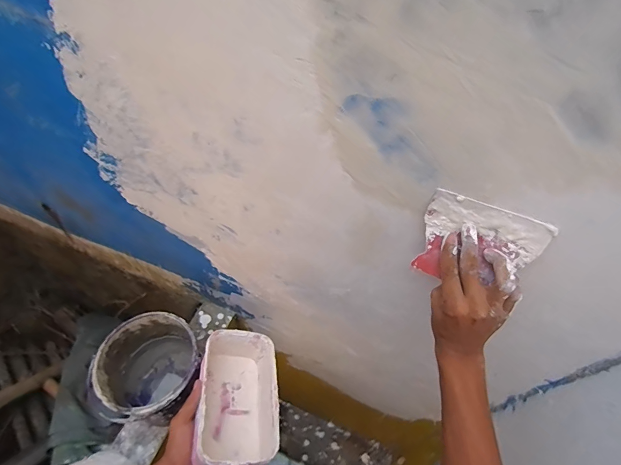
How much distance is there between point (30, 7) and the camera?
1.377 feet

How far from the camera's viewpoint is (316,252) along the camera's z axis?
58.7 centimetres

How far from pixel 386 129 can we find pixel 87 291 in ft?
4.458

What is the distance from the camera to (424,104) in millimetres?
321

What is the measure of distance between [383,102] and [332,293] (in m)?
0.399

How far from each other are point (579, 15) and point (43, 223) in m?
1.205

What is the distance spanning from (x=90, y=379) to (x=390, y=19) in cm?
73.1

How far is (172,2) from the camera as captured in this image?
0.352m

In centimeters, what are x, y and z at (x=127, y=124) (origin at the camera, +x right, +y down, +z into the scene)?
(-26.8, -15.8, 51.7)

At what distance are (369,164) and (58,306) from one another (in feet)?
4.794

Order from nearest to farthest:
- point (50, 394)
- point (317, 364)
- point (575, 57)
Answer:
point (575, 57) → point (317, 364) → point (50, 394)

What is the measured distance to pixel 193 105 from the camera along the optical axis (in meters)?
0.437

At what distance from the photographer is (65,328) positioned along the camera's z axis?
54.52 inches

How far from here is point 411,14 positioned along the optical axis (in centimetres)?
27.3

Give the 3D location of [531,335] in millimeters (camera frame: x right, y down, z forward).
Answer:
(327, 153, 523)

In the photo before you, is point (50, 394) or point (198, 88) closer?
point (198, 88)

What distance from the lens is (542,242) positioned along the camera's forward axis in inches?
14.66

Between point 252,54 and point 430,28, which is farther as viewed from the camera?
point 252,54

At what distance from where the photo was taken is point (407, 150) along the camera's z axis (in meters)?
0.364

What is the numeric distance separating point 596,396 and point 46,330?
1635 millimetres

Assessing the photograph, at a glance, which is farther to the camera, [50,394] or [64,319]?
[64,319]

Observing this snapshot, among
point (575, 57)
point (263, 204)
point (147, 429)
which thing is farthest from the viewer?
point (147, 429)

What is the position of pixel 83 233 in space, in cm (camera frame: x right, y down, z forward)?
(-59.5, 0.2, 92.3)
